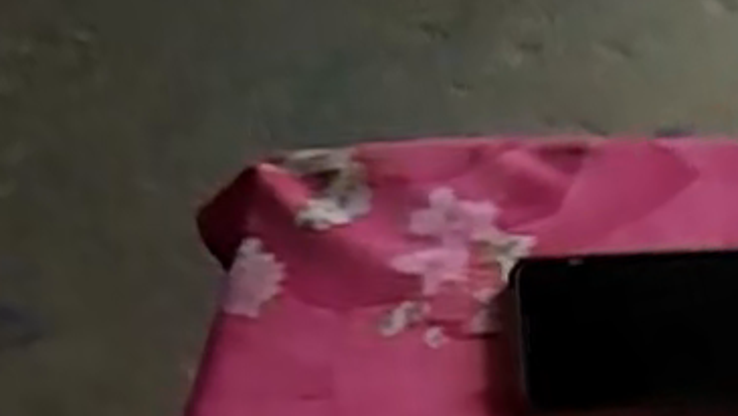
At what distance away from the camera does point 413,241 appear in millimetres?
503

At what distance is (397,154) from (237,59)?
107.5 cm

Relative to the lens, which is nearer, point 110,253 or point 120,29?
point 110,253

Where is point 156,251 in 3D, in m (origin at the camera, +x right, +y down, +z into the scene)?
(-0.207, 0.042, 1.343)

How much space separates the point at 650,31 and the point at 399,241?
44.15 inches

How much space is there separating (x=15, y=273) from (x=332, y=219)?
0.90 m

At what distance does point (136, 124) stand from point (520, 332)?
117.2 cm

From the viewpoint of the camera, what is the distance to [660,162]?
51.4 centimetres

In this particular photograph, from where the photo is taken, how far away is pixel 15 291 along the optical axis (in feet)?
4.42

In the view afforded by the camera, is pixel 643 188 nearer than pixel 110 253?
Yes

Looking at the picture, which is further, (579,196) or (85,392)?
(85,392)

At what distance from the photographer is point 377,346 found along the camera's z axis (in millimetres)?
471

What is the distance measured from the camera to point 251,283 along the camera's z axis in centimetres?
50.4

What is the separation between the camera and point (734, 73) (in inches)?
61.65

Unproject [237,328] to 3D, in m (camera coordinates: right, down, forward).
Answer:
(-0.047, 0.043, 0.489)

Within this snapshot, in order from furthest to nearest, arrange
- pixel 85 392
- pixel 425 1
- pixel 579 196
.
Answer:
pixel 425 1 → pixel 85 392 → pixel 579 196

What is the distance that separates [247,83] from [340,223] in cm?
105.8

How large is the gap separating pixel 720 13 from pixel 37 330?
2.703ft

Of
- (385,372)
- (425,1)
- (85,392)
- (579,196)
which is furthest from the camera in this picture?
(425,1)

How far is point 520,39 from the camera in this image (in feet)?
4.98

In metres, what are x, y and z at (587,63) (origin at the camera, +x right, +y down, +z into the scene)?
(0.252, -0.167, 1.556)

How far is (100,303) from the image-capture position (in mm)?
1321

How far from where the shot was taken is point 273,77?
5.056ft
